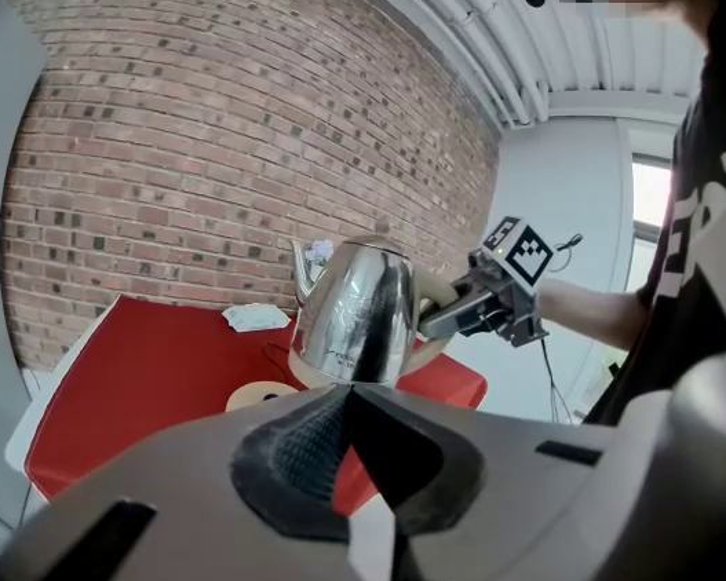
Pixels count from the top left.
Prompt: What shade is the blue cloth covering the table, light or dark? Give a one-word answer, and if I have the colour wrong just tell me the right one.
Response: Red

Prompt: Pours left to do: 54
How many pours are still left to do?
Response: There are 54 pours left to do.

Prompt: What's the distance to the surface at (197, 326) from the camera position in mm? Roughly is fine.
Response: 505

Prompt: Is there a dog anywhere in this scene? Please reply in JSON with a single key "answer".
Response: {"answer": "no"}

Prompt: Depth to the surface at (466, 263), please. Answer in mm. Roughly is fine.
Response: 1615

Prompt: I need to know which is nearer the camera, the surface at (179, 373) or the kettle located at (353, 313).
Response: kettle located at (353, 313)

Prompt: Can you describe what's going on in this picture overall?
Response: A shiny metal kettle is being held by its handle with a gripper that has black-and-white square markers on it, and a person in a dark shirt stands at the right. Below is a table with a red covering, with a brick wall behind it. The dark jaws of another gripper fill the bottom of the view.

